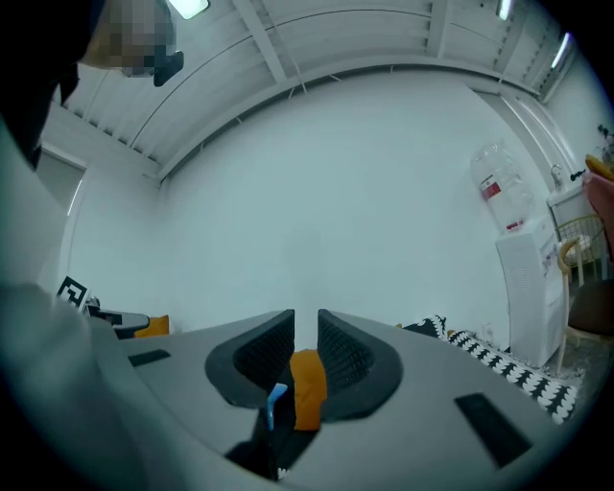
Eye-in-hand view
From the look of it, pixel (x=374, y=312) is 596 mm from the camera.
From the look of it, pixel (x=360, y=179) is 674 mm from the camera.
From the look of it, pixel (x=422, y=223) is 574 mm from the camera.
From the look of it, pixel (x=394, y=158) is 630 mm from the camera.
From the look of it, pixel (x=428, y=300) is 534 mm from the camera.
From the look of it, pixel (x=311, y=193) is 741 mm from the camera.
The camera is separated from pixel (x=410, y=238) by 586 mm.
